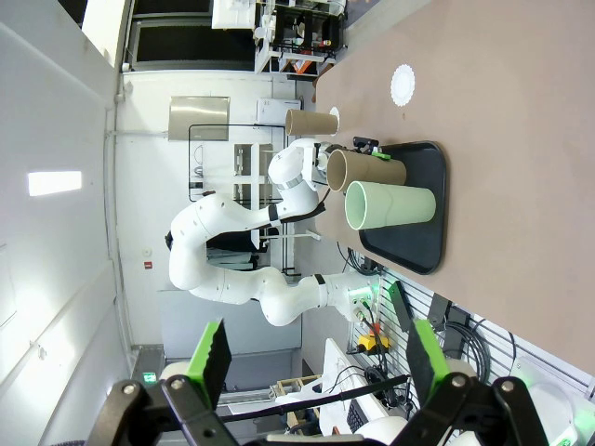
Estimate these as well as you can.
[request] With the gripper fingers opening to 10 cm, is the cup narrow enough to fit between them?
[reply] yes
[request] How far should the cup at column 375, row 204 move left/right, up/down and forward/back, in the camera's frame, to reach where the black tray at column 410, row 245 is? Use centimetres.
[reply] 11.3 cm right, 7.6 cm down, 14.2 cm forward
